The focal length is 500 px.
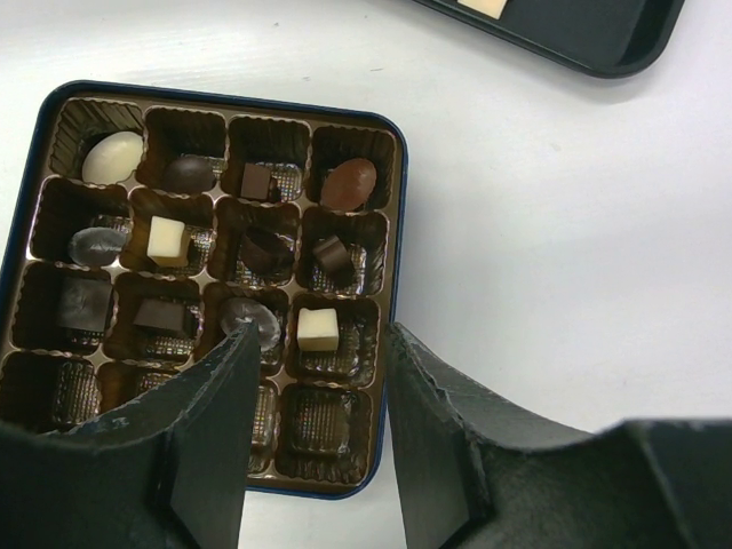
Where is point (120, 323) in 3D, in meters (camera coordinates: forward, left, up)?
(0.233, 0.120, -0.024)

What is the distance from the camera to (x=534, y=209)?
0.308 m

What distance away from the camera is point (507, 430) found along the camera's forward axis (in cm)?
7.2

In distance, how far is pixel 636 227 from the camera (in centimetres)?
31.2

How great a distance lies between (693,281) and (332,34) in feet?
0.879

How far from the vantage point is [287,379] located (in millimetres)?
228

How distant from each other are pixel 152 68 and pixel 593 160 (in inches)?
11.06

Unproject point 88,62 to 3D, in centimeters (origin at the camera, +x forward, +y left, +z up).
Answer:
(29.6, 17.5, 13.4)

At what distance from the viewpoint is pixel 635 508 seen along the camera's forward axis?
3.4cm

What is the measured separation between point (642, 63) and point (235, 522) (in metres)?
0.338

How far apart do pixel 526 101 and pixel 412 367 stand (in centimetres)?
26.7

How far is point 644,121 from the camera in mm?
325

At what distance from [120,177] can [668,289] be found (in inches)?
12.74

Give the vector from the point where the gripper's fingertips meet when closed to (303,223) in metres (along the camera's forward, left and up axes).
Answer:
(0.097, 0.018, 0.043)

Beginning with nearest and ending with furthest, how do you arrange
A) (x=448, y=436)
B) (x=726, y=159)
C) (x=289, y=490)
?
(x=448, y=436)
(x=289, y=490)
(x=726, y=159)

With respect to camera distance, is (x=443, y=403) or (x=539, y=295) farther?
(x=539, y=295)

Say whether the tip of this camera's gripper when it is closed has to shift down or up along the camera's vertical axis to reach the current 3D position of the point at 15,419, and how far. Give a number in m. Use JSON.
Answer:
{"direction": "down", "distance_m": 0.052}

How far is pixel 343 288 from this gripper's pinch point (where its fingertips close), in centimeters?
13.0

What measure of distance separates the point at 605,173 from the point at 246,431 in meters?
0.287

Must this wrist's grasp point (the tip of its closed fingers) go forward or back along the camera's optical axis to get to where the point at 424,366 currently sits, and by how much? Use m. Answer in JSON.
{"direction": "back", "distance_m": 0.042}

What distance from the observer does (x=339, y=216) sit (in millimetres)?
254

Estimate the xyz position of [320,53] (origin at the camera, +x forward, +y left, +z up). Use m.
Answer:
(0.313, 0.029, 0.141)

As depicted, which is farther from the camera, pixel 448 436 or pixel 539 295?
pixel 539 295

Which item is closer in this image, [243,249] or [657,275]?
[243,249]

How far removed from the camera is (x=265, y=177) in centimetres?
26.9

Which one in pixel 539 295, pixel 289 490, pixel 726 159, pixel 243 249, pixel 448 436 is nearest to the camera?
pixel 448 436

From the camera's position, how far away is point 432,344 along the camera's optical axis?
0.940 ft
